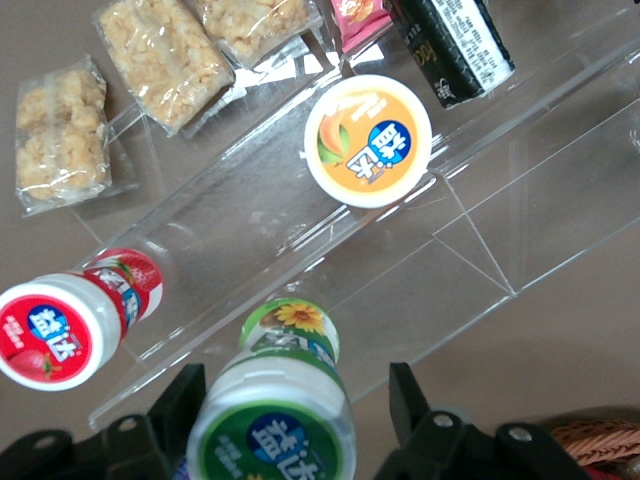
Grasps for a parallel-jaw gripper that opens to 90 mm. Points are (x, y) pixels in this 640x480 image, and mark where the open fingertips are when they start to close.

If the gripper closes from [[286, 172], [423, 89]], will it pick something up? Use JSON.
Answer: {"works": true}

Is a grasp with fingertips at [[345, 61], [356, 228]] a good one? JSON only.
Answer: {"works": true}

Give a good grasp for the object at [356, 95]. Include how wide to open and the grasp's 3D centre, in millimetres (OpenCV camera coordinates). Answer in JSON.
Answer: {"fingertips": [[331, 69], [388, 218]], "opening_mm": 78, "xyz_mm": [18, -47, 191]}

